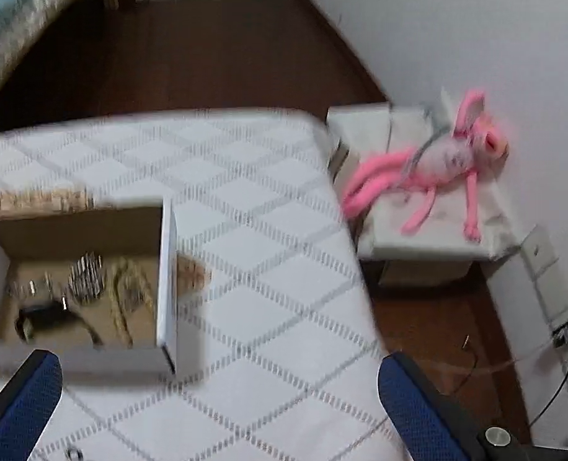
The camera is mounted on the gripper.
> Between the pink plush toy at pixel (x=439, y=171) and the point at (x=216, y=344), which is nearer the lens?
the point at (x=216, y=344)
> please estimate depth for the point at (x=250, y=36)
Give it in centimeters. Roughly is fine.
163 centimeters
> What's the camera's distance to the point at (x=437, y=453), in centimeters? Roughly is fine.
7 centimeters
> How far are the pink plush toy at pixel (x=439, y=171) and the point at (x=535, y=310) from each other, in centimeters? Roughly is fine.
36 centimeters
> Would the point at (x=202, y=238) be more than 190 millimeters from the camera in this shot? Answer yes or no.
yes
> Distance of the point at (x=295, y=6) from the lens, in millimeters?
1967 millimeters
